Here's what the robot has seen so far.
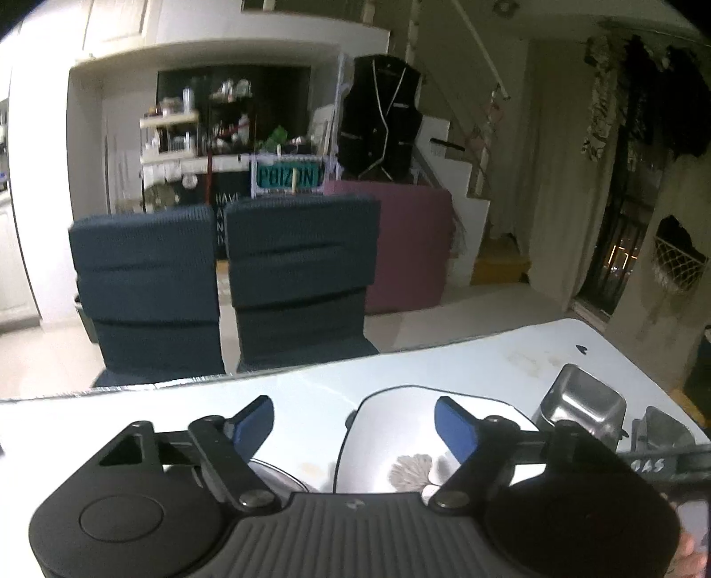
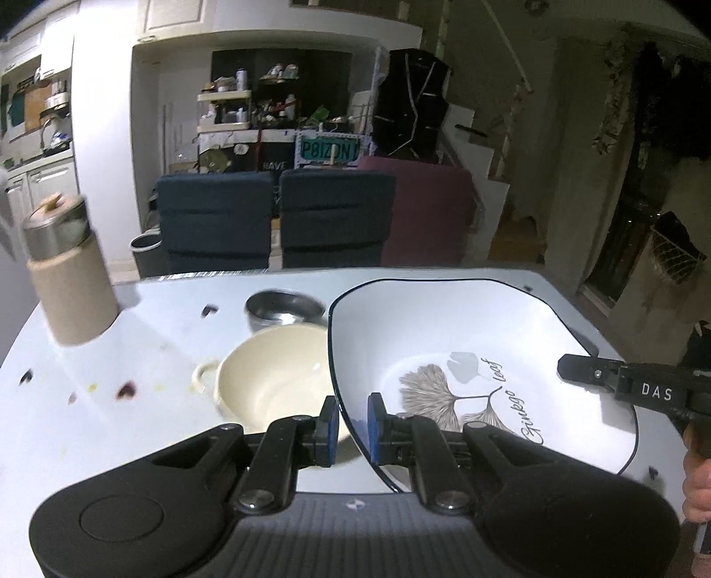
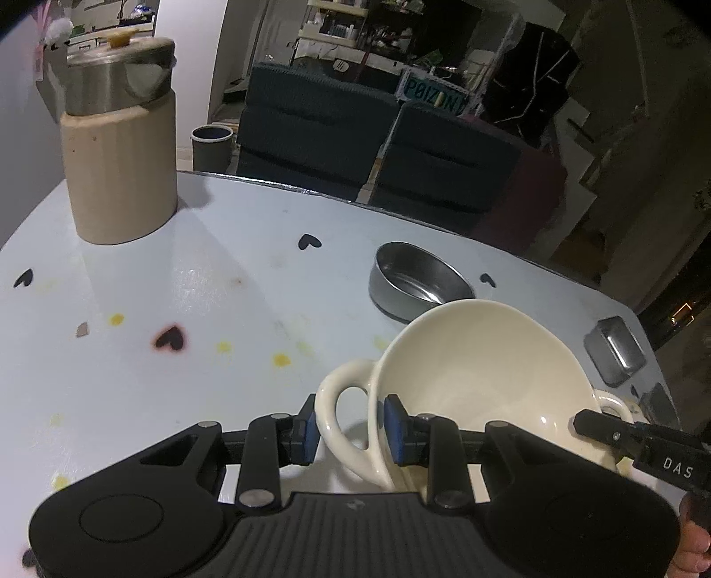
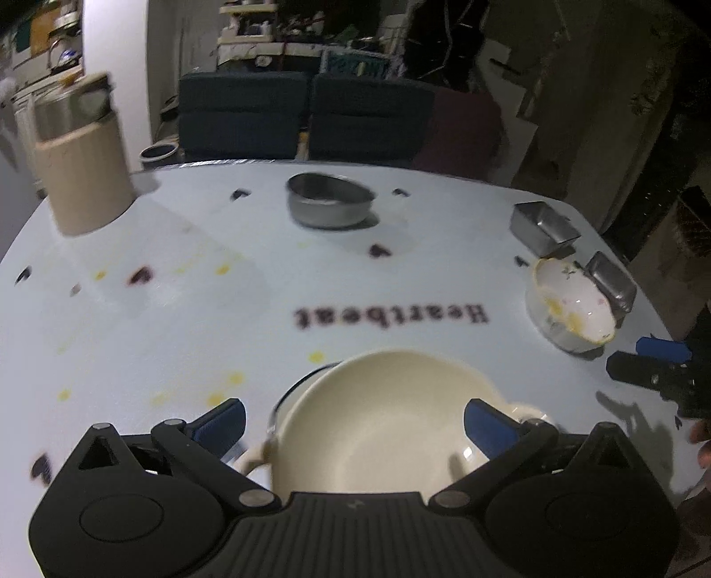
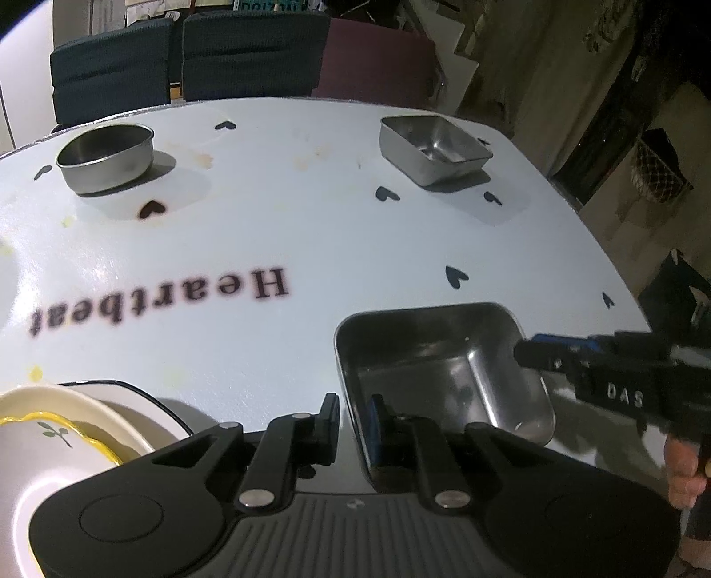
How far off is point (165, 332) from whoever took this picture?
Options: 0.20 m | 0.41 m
0.20 m
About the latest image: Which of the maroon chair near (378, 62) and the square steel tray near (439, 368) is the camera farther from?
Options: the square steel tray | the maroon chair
the maroon chair
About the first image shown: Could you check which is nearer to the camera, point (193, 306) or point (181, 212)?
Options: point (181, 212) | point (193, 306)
point (181, 212)
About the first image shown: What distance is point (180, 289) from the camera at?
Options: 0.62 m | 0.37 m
0.62 m
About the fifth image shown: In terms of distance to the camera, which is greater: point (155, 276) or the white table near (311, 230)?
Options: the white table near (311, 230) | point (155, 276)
the white table near (311, 230)
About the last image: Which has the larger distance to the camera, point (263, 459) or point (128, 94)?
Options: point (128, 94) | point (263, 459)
point (128, 94)
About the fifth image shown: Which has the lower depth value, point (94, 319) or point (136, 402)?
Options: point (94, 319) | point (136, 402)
point (136, 402)
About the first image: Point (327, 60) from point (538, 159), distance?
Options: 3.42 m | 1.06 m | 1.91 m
1.91 m
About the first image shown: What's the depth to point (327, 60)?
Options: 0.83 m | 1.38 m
1.38 m
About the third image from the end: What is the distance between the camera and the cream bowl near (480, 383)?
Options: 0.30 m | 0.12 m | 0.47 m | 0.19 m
0.19 m
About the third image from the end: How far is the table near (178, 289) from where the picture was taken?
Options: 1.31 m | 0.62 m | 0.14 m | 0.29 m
0.29 m
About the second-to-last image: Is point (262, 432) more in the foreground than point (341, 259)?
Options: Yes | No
Yes
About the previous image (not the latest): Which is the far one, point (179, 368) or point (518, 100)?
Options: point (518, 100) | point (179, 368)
point (518, 100)
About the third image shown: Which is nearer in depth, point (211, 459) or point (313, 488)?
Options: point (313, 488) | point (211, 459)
point (211, 459)
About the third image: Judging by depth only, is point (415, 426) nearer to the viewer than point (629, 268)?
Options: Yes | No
Yes
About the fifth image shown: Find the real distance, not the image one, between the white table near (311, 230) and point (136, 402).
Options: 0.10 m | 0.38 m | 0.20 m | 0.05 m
0.20 m
